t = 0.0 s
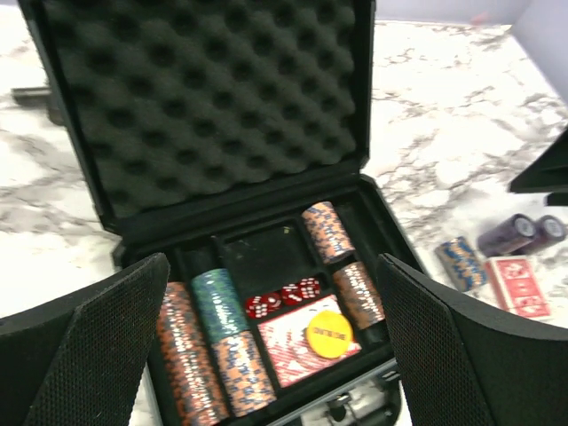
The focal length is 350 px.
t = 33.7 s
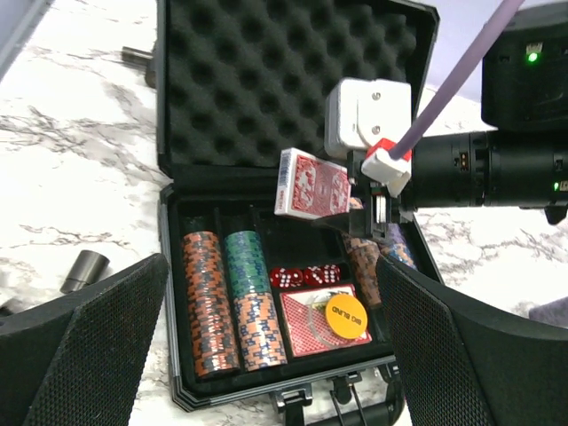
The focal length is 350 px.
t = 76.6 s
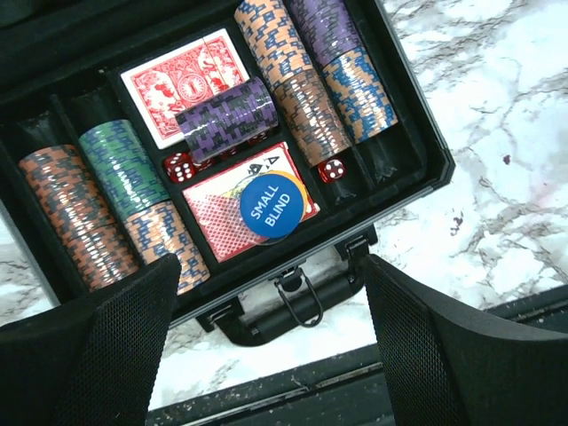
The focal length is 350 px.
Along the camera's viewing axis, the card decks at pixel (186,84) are 27.4 centimeters out.
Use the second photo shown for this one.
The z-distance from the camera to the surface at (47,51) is 45.8 centimeters.
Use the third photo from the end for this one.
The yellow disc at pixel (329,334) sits 35.6 centimeters from the camera.
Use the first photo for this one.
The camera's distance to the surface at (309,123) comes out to 41.3 centimeters.
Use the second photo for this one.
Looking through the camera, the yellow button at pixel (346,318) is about 36.1 centimeters away.
